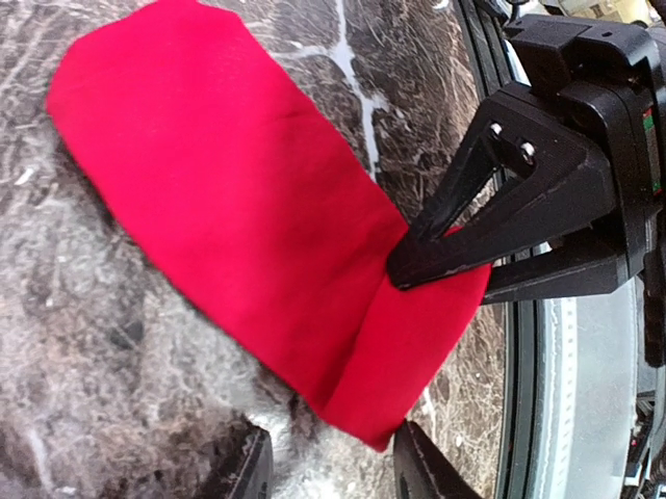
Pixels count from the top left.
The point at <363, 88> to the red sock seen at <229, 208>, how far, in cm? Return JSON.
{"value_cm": 8.8}
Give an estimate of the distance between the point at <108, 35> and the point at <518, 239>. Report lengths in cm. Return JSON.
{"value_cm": 13.8}
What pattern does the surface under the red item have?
It has a brown and grey marbled pattern with pale veins.
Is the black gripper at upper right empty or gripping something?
It is gripping one end of the red item.
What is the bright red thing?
It is a soft piece of red fabric that looks like a sock.
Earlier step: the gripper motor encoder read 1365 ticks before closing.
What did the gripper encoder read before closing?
The gripper encoder read 1365 ticks.
